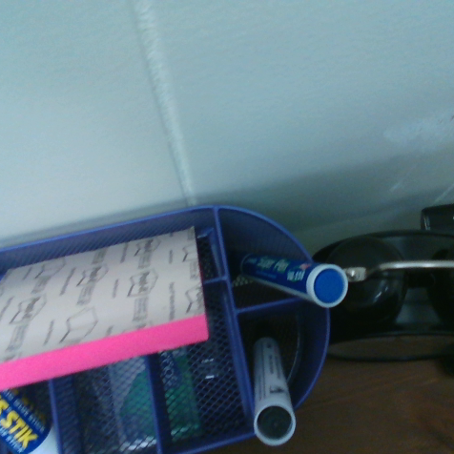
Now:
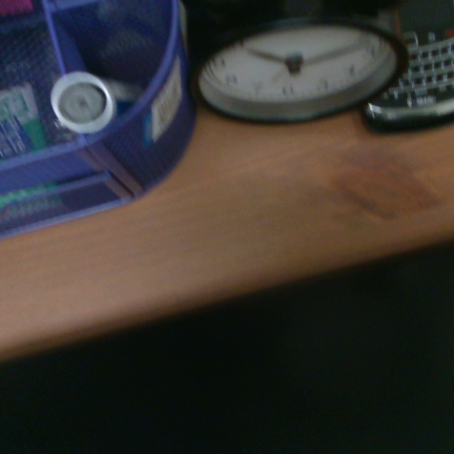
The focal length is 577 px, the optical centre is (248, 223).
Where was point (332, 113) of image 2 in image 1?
[419, 360]
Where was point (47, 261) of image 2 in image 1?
out of view
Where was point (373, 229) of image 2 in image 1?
out of view
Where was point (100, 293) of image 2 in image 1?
out of view
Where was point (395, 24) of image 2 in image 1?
out of view
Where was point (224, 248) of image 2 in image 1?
out of view
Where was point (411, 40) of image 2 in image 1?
out of view
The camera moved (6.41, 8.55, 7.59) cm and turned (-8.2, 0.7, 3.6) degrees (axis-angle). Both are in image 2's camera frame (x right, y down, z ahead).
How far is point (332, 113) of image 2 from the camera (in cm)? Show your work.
Same point in image 1: (419, 360)
Lens distortion: small
Corrected for the turn = (419, 360) rotated by (8.2, -0.7, -3.6) degrees = (413, 264)
Disparity in y = 264 - 113 = 151 px
Pixels from centre = 264 - 223 = 41 px
Depth = (focal length * move down - pixels from centre * move ahead) / disparity = (577 * 8.55 - 41 * 7.59) / 151 = (4933.35 - 311.19) / 151 = 4622.16 / 151 = 30.6 cm
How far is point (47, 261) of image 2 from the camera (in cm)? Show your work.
Same point in image 1: out of view, so can't triangulate
Depth: about 30.7 cm
